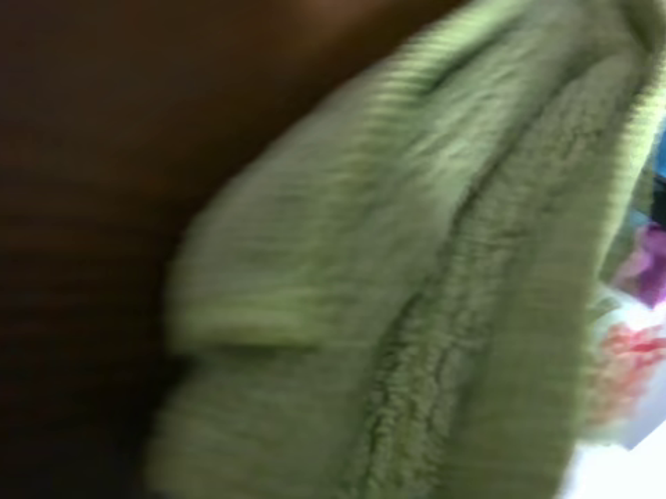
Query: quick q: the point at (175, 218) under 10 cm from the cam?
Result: Yes
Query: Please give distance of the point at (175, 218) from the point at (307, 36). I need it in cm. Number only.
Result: 3.7
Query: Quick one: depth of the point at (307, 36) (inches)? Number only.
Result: 2.9
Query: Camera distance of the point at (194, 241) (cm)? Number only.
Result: 6.6
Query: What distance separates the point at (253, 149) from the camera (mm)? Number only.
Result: 71
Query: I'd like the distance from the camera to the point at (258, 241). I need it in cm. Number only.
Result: 6.4
